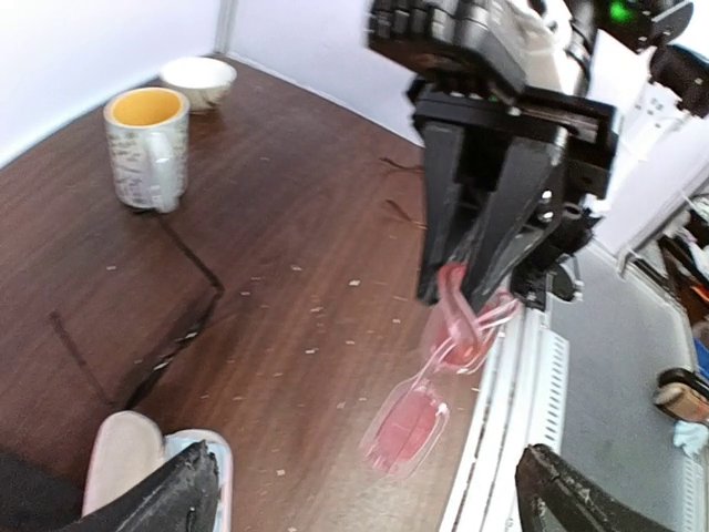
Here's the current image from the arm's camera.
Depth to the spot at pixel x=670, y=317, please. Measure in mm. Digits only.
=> 655
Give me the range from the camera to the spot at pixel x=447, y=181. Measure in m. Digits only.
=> 0.149
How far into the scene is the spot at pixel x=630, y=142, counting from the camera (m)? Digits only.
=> 0.356
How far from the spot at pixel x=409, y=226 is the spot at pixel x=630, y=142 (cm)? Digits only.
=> 32.2
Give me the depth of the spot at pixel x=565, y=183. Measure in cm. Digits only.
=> 15.1
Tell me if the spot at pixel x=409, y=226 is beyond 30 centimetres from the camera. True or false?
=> True.
